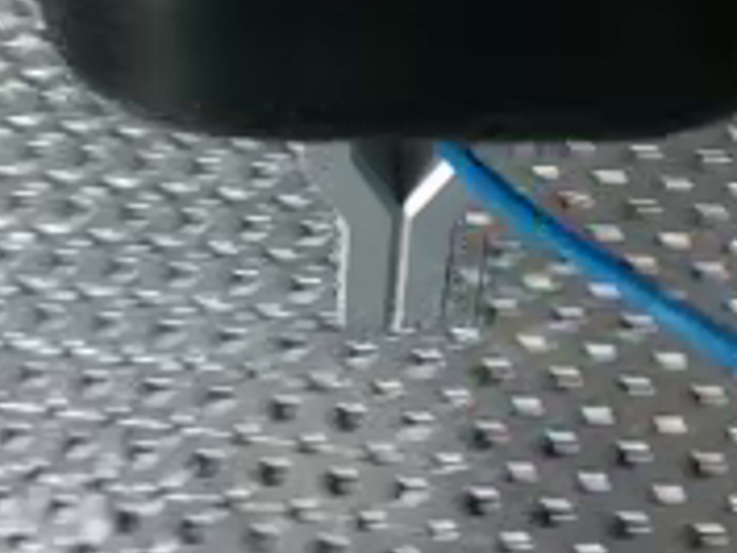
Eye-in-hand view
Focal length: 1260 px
> How far is point (293, 297) from where the picture was taken, in cm?
40 centimetres
> Say the depth of point (289, 480). (Unit: cm)
37 centimetres
> Give the depth of point (518, 343) relative to the camera. (Unit: cm)
38 centimetres
> From this vantage point, how far off is point (2, 392), in cm?
39 centimetres
> Say the depth of point (81, 151). (Unit: cm)
43 centimetres
